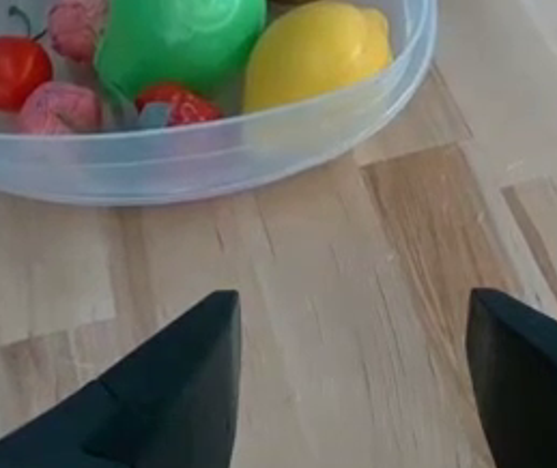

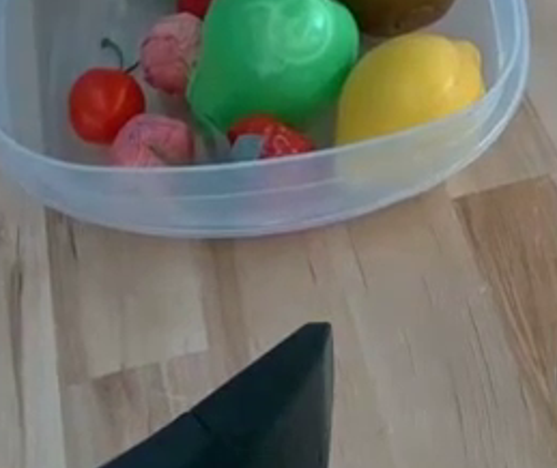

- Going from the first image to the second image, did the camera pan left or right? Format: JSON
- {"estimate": "left"}
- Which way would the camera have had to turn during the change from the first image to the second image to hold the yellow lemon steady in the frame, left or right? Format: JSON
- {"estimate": "right"}
